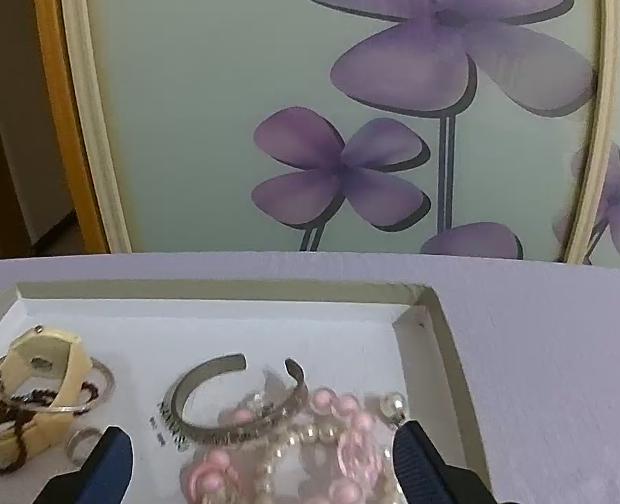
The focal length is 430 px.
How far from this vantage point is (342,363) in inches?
9.16

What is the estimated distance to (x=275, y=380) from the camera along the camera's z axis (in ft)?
0.72

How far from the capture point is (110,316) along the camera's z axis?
26.7 centimetres

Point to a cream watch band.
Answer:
[42,386]

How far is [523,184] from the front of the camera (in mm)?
642

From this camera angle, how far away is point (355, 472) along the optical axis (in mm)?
156

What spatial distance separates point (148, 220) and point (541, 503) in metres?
0.70

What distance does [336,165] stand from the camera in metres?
0.65

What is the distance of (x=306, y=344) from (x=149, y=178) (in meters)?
0.52

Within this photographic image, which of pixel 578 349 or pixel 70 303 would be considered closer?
pixel 578 349

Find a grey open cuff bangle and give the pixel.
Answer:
[227,417]

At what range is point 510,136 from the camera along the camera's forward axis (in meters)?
0.61

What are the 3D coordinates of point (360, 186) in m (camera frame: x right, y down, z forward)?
(0.079, -0.104, 0.665)

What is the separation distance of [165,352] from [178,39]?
50.4 centimetres

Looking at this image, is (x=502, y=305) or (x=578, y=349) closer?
(x=578, y=349)

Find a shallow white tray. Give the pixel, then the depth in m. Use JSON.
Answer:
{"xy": [195, 323], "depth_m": 0.262}

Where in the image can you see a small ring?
(78, 439)

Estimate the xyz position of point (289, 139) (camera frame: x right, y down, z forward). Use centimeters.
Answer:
(-2.9, -17.0, 63.4)

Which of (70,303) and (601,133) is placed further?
(601,133)

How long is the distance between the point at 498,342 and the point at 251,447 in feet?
0.55

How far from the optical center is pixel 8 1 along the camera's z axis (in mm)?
1410
